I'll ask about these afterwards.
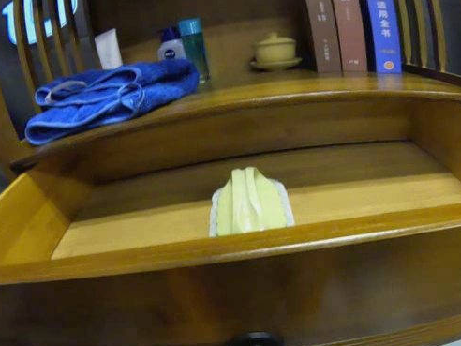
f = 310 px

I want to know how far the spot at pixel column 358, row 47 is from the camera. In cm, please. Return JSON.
{"result_cm": 39.2}

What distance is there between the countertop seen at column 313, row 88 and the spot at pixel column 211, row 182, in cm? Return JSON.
{"result_cm": 17.9}

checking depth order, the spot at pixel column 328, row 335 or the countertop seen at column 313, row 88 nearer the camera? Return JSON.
{"result": "spot at pixel column 328, row 335"}

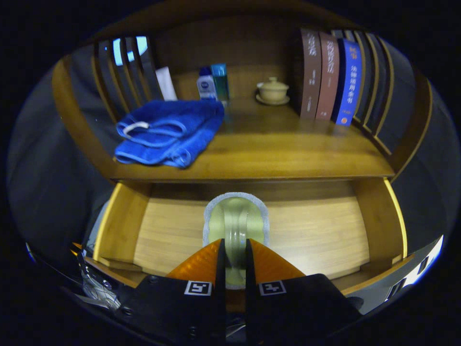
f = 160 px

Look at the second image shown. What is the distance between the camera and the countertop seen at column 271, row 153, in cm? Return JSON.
{"result_cm": 23.1}

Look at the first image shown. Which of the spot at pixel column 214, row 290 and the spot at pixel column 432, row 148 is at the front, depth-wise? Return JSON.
{"result": "spot at pixel column 214, row 290"}

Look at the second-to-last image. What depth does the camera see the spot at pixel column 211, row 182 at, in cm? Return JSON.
{"result_cm": 38.0}

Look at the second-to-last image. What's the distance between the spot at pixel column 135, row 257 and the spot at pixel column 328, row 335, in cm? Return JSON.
{"result_cm": 9.6}

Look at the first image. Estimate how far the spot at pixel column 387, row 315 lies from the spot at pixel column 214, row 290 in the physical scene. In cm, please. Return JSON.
{"result_cm": 8.1}

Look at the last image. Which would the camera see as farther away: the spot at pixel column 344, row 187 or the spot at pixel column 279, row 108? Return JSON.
{"result": "spot at pixel column 279, row 108"}

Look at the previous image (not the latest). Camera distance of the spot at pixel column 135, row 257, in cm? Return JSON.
{"result_cm": 11.2}

